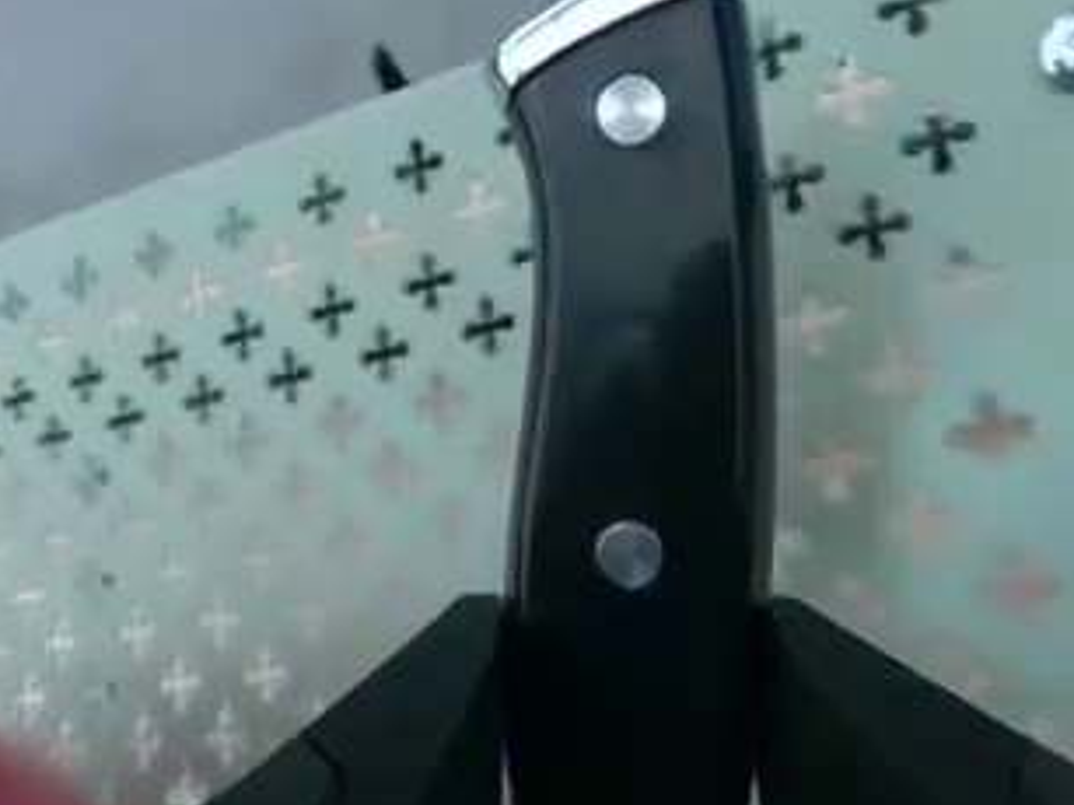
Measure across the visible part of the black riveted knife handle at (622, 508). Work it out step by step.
Actual size ≈ 2.2 cm
Opposite edges: (512, 510), (771, 506)
Apparent size = √((771 − 512)² + (510 − 506)²) = 259 px
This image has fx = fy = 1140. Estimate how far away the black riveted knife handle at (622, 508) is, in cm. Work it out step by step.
Distance from the camera = focal length × actual size ÷ apparent size = 1140 × 2.2 ÷ 259 = 9.7 cm
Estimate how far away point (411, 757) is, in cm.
7.2
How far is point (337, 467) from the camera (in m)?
0.156
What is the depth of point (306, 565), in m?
0.156
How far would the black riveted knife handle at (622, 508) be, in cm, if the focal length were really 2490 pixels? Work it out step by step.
Distance from the camera = focal length × actual size ÷ apparent size = 2490 × 2.2 ÷ 259 = 21.2 cm
